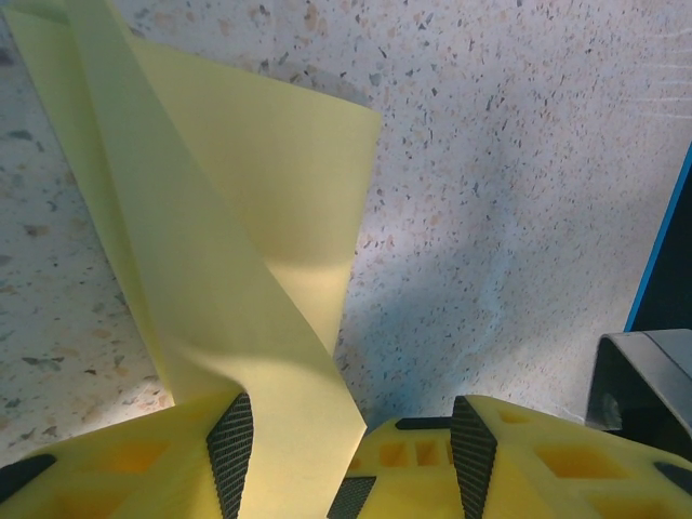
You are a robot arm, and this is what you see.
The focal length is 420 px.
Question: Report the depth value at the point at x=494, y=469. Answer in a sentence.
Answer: The distance from the camera to the point at x=494, y=469 is 0.067m.

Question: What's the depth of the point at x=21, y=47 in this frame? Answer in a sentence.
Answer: The point at x=21, y=47 has a depth from the camera of 0.066m.

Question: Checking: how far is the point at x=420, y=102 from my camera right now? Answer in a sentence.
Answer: The range from the camera to the point at x=420, y=102 is 0.132m.

